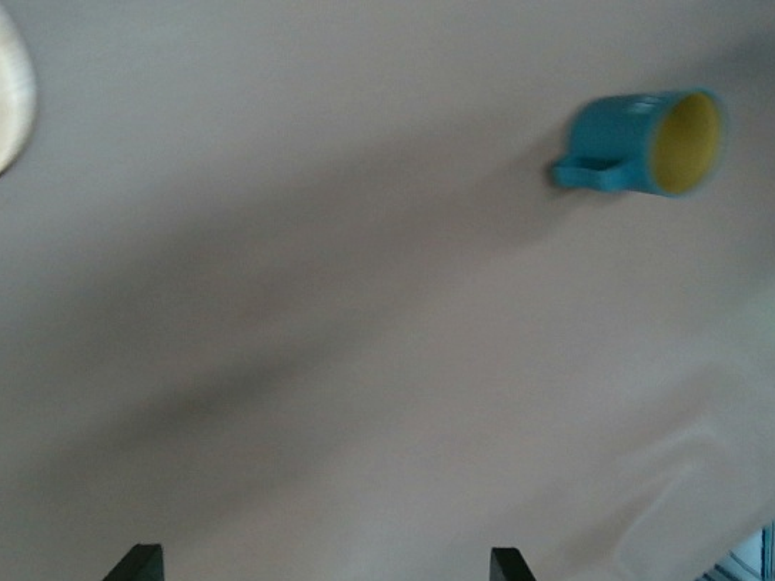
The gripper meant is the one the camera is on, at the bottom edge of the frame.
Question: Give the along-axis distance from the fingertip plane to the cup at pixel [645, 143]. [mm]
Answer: 260 millimetres

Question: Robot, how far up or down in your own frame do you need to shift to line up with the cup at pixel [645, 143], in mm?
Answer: 192 millimetres up

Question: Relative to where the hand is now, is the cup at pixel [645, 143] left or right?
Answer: Right

